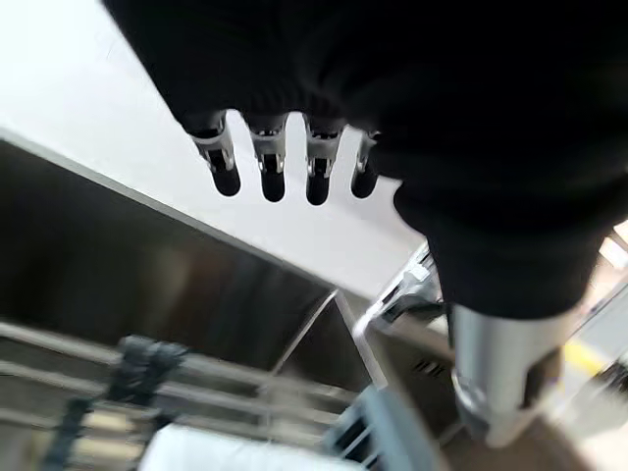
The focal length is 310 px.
camera range to point 501,437 ... 11 cm
distance from camera to point 463,313 ... 8 cm
nearer the camera, point 225,106 or point 160,100 ... point 225,106
direct distance point 501,437–point 413,189 ... 11 cm
distant one of point 514,392, point 413,189 ... point 514,392
